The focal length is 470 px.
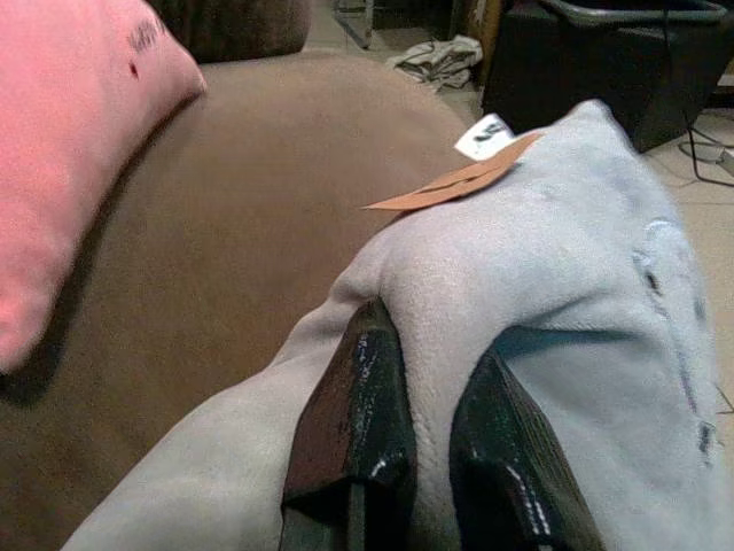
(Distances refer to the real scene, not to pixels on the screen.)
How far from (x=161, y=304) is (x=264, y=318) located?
0.062 metres

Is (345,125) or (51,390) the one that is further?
(345,125)

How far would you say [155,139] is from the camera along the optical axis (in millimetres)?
414

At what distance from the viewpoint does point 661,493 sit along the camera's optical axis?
100 mm

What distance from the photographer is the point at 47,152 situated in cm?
26.1

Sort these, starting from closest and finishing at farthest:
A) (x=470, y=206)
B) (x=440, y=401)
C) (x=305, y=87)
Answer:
(x=440, y=401), (x=470, y=206), (x=305, y=87)

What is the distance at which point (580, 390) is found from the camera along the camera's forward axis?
0.316ft

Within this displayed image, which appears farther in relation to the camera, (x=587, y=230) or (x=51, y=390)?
(x=51, y=390)

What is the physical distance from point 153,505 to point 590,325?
88 mm

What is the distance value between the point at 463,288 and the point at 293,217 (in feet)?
0.924

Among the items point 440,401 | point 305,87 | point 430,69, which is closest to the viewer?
point 440,401

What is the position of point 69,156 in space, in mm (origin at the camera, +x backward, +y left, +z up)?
(-277, 178, 67)

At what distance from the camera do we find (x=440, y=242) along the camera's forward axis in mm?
87

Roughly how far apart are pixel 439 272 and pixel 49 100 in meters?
0.297

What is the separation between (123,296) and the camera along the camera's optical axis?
0.926 ft

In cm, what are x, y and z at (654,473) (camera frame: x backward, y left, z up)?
(-10.1, -6.1, -4.4)

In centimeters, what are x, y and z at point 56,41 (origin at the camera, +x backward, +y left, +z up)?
(-29.8, 19.9, 14.4)

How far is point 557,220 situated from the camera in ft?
0.352

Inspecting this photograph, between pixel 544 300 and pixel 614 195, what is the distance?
0.082 meters

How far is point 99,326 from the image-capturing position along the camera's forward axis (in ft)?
0.880

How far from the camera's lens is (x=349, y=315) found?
0.110 meters

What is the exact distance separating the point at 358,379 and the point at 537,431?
25 millimetres

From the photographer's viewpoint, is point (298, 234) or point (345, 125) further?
point (345, 125)
